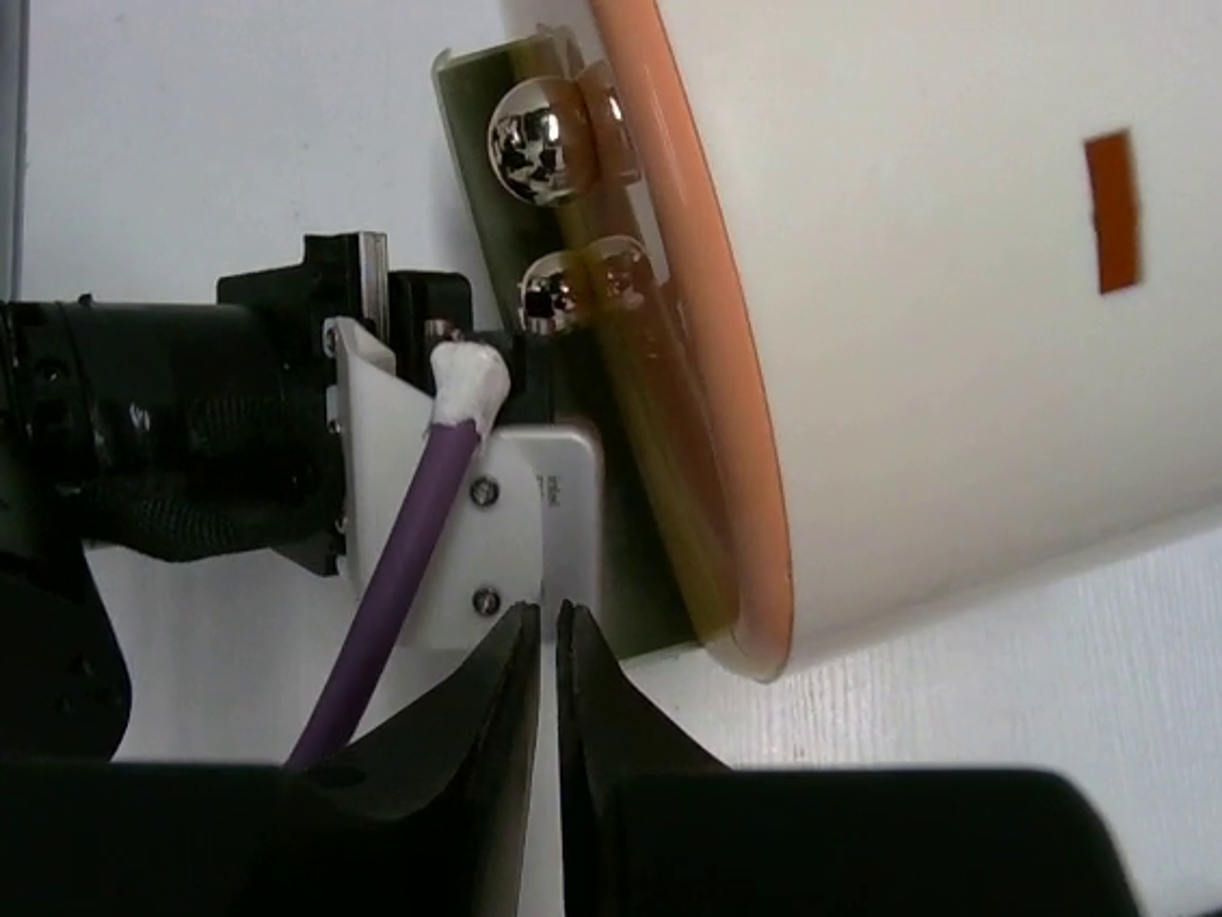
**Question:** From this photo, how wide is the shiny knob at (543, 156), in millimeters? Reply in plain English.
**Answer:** Edge to edge, the shiny knob at (543, 156) spans 21 mm.

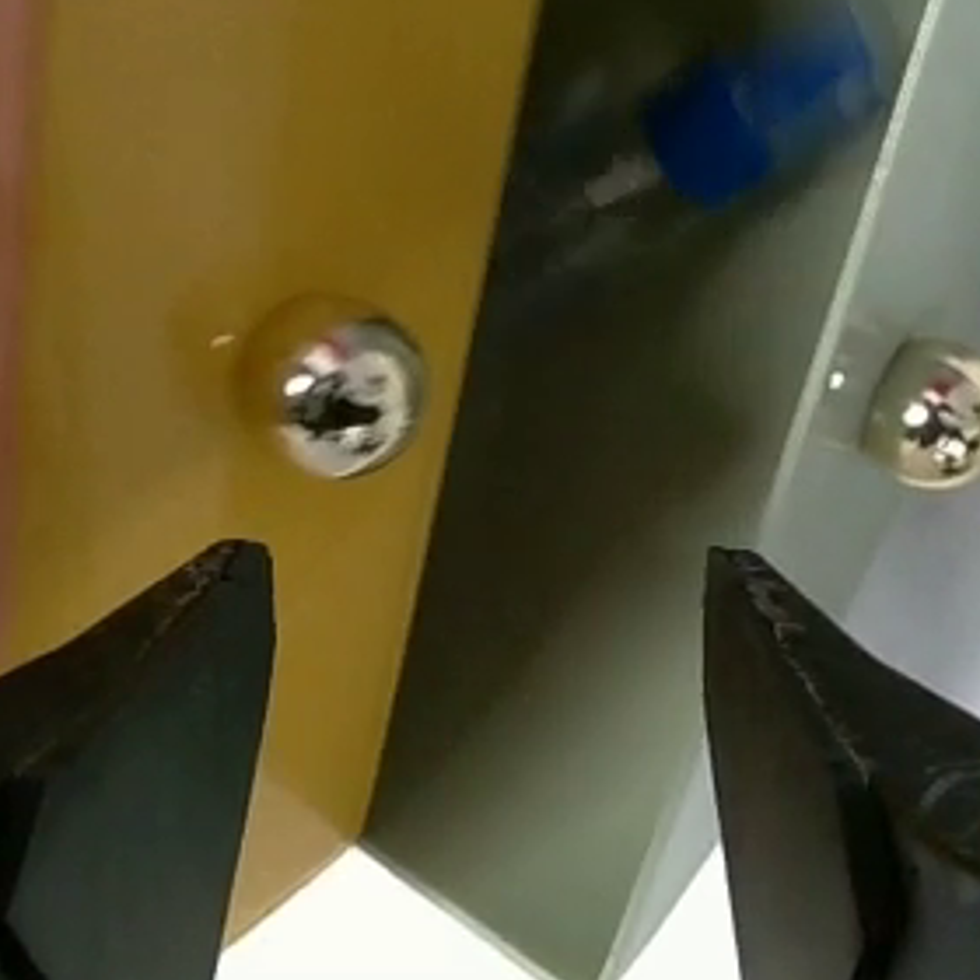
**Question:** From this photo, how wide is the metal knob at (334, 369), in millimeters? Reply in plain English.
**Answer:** Edge to edge, the metal knob at (334, 369) spans 20 mm.

